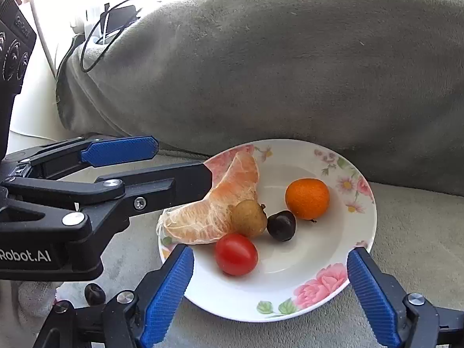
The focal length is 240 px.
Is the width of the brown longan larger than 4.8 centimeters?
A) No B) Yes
A)
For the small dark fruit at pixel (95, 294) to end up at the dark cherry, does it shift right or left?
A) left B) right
B)
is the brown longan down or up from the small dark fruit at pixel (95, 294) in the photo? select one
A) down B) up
B)
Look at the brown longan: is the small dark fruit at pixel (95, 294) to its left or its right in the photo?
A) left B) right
A)
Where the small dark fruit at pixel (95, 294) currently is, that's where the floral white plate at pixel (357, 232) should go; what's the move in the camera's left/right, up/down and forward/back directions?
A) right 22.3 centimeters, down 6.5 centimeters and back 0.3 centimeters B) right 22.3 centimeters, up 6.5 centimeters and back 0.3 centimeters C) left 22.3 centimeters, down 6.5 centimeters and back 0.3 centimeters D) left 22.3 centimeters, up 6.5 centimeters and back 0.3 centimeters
C)
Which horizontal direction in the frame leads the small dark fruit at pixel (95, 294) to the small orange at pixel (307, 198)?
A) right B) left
A)
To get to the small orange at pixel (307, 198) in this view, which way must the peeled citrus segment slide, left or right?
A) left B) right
B)
